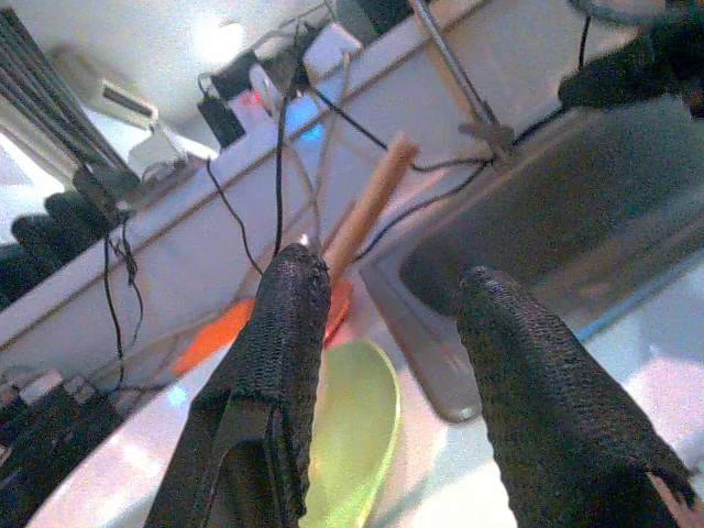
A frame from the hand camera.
what depth is point [419, 375] at
1: 10 in
2: 15 in
1: 10 in
How far off is point [220, 279] from point [79, 322]?
1: 32 in
2: 16 in
3: 4 in
4: 8 in
4: 8 in
How far off is point [420, 316] from point [386, 409]?
1: 7 in
2: 5 in
3: 10 in
2: 5 in
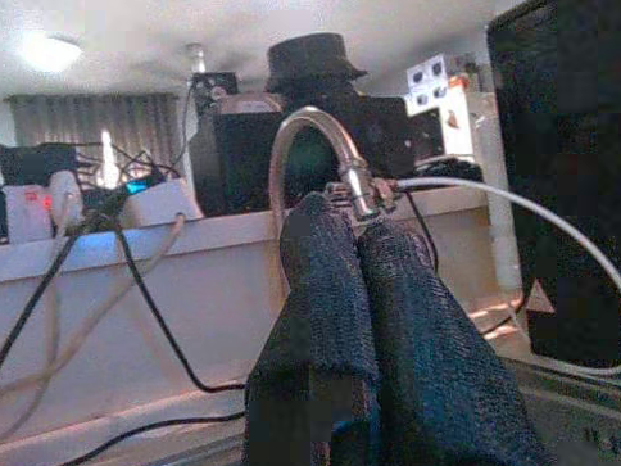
what depth is point [536, 280] at
1: 8 in
2: 44 in
3: 25 in
4: 14 in
3: 25 in
How far off is point [490, 149] from point [536, 280]?
1: 14 in
2: 3 in
3: 2 in
4: 7 in
4: 7 in
How far off is point [552, 216] from point [144, 253]?
1: 16 in
2: 54 in
3: 29 in
1: 16 in
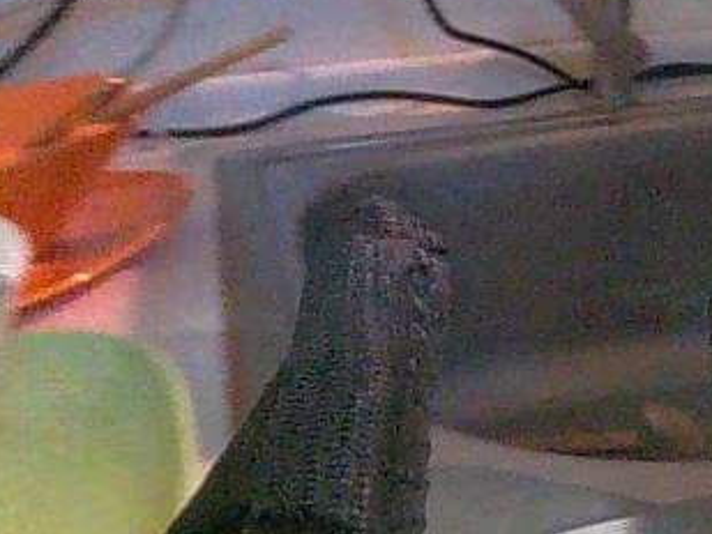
what depth is point [420, 194] at
1: 21 in
2: 31 in
3: 15 in
1: 21 in
How far off is point [641, 440] from point [420, 194]?
1: 17 in
2: 8 in
2: 8 in
How far off is point [104, 226] from point [342, 33]?
1: 9 in
2: 4 in
3: 6 in
1: 9 in
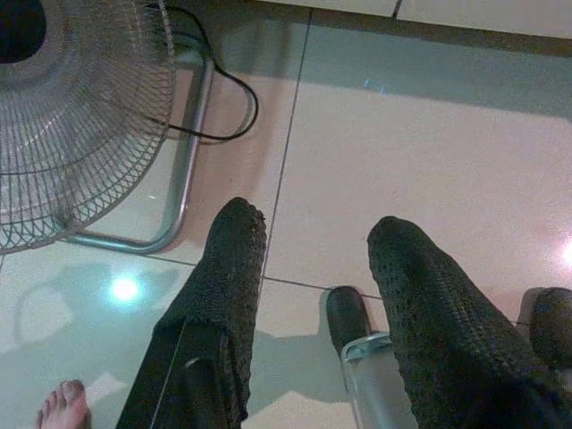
what depth is point [54, 361] at
1: 53 in
2: 26 in
3: 18 in
4: 37 in
2: 26 in
How far off is point [44, 214] from point [229, 56]?
1: 24 in
2: 17 in
2: 17 in
How far off is point [377, 232] from point [401, 111]?
1: 223 in
2: 24 in
3: 107 in
4: 51 in
2: 24 in
